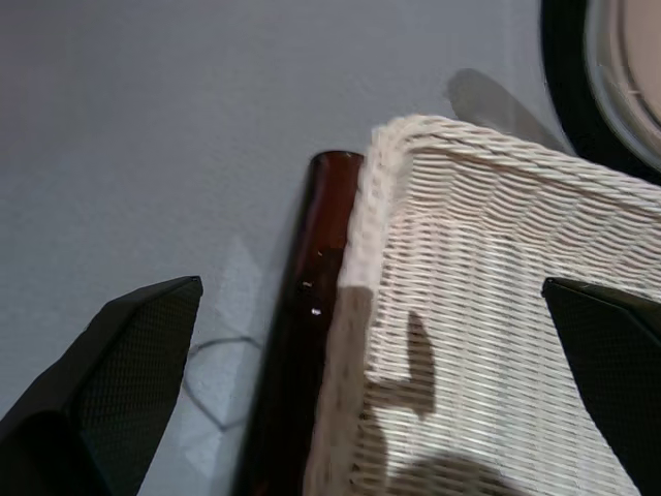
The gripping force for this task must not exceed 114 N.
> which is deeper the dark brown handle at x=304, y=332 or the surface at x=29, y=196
The surface at x=29, y=196
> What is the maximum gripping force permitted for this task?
114 N
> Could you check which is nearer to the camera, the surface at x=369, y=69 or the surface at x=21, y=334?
The surface at x=21, y=334
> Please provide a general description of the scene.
A cream-coloured woven item with a braided edge lies on a grey surface beside a glossy, dark brown, rod-shaped piece. Part of a round object with a black outer edge and a paler interior appears in the upper right corner. Two black gripper fingers enter from the left and right sides, and shadows fall across the woven item.
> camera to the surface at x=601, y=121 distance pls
34.9 cm
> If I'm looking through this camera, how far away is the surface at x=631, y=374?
7.4 cm
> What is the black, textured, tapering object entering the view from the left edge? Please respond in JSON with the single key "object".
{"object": "gripper finger"}
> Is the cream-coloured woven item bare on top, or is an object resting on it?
The visible part of the woven item is bare, with only shadows falling across it.
